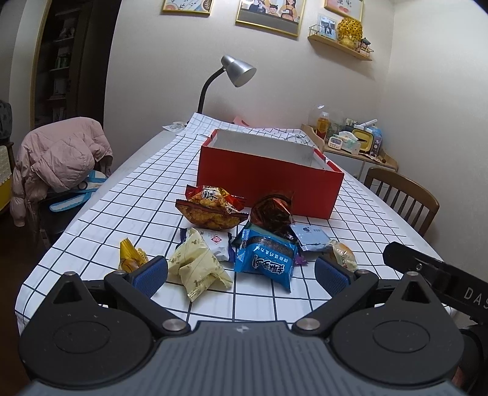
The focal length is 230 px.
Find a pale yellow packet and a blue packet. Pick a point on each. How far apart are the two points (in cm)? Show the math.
Pale yellow packet: at (192, 261), depth: about 23.6 cm
Blue packet: at (267, 255), depth: about 26.8 cm
Gap in the image plane: about 8.3 cm
Depth gap = 26.8 - 23.6 = 3.2 cm
Straight-line distance = sqrt(gap in the image plane^2 + depth gap^2) = sqrt(8.3^2 + 3.2^2) = 8.9 cm
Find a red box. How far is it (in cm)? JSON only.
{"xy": [253, 167], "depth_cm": 39.9}
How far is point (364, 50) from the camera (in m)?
1.05
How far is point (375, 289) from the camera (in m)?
0.08
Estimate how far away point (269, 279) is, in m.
0.28
